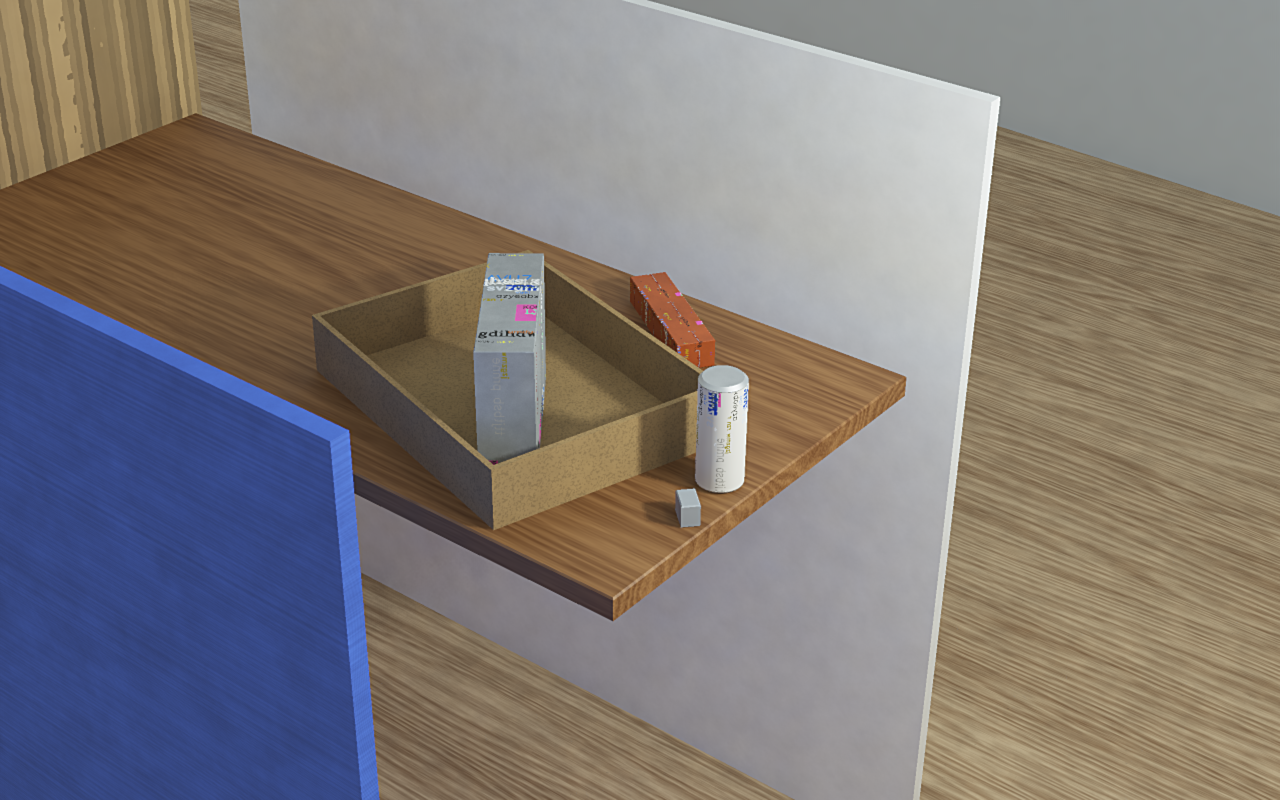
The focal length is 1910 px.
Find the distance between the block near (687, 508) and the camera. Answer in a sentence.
That's 198cm.
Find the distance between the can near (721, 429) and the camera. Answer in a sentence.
That's 200cm.
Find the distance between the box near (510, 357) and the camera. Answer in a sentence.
That's 198cm.
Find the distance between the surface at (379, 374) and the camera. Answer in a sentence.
That's 212cm.
